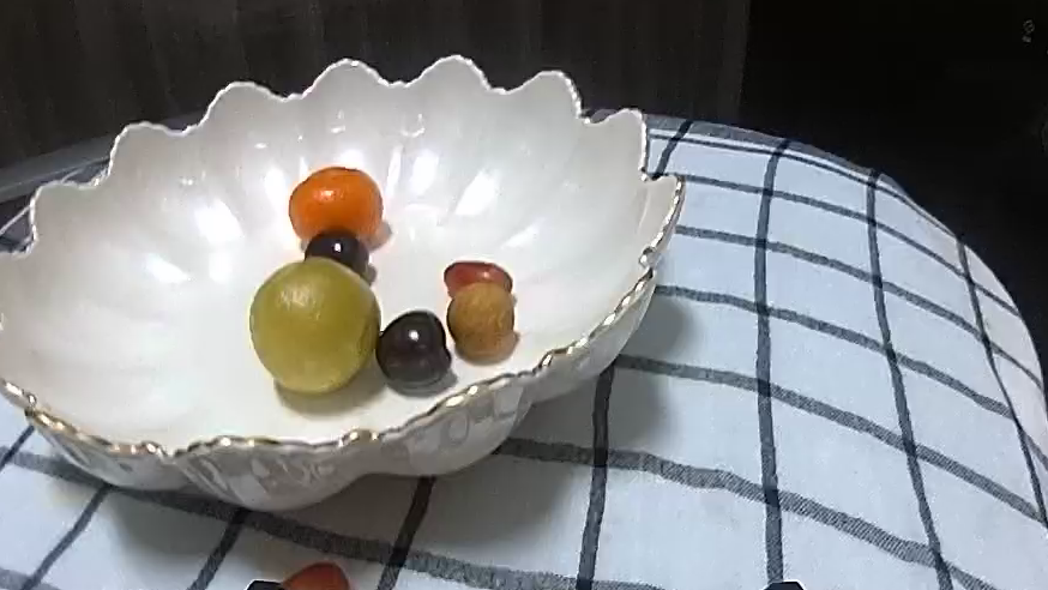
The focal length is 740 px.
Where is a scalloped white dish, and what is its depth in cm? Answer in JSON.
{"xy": [116, 344], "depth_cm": 28.4}
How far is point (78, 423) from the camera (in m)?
0.226
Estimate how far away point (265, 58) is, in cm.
63.3
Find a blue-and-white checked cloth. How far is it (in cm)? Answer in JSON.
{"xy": [823, 403], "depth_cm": 26.3}
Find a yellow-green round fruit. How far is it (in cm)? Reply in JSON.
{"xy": [317, 317], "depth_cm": 24.3}
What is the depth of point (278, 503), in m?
0.195
